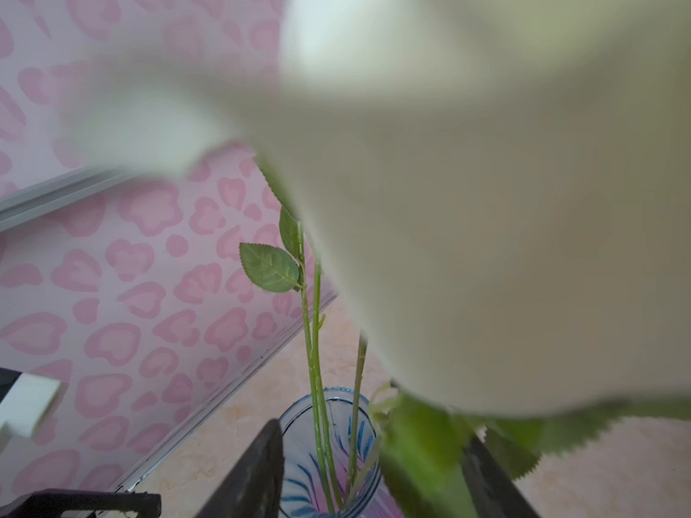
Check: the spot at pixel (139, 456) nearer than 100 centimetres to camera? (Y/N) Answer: Y
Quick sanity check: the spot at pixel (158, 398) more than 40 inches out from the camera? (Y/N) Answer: N
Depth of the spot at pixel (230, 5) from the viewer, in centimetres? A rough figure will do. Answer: Along the camera's viewing axis, the spot at pixel (230, 5) is 52 centimetres out.
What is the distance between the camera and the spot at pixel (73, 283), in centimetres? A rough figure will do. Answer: Relative to the camera, the spot at pixel (73, 283) sits at a depth of 46 centimetres.
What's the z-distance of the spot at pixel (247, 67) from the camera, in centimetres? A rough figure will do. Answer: The distance from the camera to the spot at pixel (247, 67) is 56 centimetres.
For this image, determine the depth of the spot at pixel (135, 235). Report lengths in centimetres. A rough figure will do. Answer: The distance from the camera to the spot at pixel (135, 235) is 50 centimetres.
